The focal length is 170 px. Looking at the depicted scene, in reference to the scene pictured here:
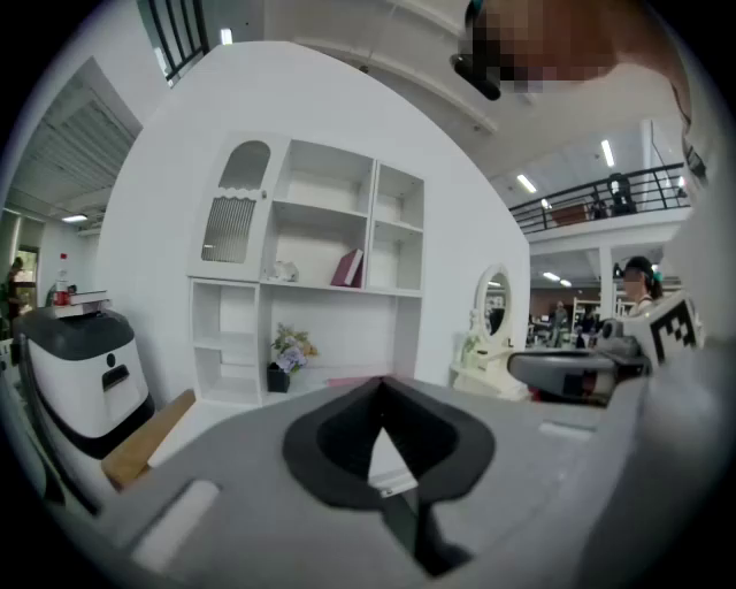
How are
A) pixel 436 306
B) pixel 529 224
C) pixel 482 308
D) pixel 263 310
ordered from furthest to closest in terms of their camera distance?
pixel 529 224
pixel 482 308
pixel 436 306
pixel 263 310

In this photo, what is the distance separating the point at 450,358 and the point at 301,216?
4.333 feet

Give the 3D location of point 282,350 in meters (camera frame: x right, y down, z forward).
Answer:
(-0.413, 0.266, 0.721)

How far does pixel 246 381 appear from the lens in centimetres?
71.0

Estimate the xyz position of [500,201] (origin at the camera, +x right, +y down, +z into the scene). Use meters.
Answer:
(1.373, -0.970, 1.486)

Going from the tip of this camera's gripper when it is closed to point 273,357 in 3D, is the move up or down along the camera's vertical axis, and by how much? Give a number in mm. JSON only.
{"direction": "down", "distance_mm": 277}

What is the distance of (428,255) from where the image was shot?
108.5 cm

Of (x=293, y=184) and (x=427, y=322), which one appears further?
(x=427, y=322)

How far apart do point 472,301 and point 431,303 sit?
0.442 meters

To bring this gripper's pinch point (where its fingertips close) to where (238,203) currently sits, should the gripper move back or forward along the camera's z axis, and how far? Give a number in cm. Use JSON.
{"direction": "forward", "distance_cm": 40.0}

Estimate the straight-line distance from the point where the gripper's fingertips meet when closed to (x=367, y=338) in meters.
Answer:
0.888

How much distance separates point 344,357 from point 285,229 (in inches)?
29.35

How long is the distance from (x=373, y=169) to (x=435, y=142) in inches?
37.64

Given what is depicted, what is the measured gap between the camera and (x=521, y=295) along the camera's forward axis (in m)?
1.645

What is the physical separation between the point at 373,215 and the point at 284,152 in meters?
0.463

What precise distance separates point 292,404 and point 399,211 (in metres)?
1.113

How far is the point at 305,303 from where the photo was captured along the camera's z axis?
0.845 metres

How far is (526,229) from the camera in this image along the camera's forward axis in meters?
3.076

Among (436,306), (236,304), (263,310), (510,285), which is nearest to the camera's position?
(263,310)

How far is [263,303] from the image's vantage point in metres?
0.640

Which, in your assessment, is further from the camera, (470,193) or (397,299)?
(470,193)

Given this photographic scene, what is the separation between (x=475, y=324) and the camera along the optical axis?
1254 millimetres

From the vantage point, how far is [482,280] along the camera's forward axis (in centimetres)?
129.1

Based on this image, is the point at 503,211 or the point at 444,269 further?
the point at 503,211

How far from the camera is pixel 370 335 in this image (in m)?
0.978

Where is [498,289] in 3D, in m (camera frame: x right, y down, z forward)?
(1.281, -0.030, 1.543)

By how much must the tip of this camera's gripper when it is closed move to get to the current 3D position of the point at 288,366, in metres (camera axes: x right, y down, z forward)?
(-0.347, 0.245, 0.516)
